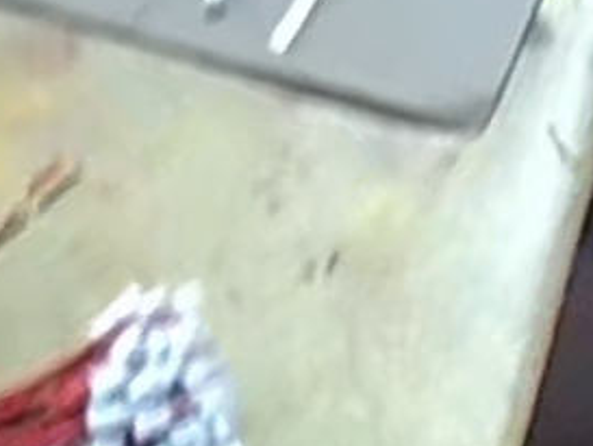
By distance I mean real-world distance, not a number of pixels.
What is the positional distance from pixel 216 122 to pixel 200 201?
0.99 inches

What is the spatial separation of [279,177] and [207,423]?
0.082 metres

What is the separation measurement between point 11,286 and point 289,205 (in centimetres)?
7.5

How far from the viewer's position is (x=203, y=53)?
0.422m

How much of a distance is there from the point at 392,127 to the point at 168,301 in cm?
8.2

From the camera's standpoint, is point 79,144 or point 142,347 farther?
point 79,144

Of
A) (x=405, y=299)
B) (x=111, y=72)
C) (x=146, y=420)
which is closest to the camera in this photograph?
(x=146, y=420)

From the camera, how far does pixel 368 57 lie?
0.414 metres

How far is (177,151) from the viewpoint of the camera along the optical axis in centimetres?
40.7

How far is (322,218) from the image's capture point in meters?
0.391

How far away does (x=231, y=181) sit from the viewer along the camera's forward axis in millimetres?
400

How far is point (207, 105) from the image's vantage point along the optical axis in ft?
1.354

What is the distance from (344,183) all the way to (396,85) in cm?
3.4

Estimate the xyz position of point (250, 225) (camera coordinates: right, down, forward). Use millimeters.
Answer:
(-12, 1, 393)

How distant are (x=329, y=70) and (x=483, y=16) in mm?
48

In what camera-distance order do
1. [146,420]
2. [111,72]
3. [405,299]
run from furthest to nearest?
1. [111,72]
2. [405,299]
3. [146,420]

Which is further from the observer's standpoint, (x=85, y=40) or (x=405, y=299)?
(x=85, y=40)

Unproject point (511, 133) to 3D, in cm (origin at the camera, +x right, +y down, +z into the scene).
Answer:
(5.9, -2.4, 39.6)

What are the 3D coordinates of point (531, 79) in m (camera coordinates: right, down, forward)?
(0.066, -0.040, 0.405)

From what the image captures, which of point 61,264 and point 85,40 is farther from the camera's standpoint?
point 85,40

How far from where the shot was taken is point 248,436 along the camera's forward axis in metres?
0.360

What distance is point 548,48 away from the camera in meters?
0.411

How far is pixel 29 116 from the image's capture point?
42.0 centimetres
